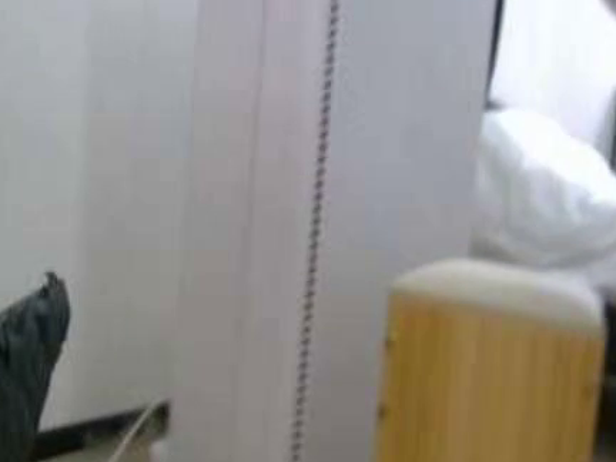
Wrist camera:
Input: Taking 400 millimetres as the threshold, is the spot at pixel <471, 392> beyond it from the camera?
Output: yes
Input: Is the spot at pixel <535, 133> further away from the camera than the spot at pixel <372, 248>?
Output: yes
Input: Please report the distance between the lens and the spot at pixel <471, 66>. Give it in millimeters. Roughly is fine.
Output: 1313
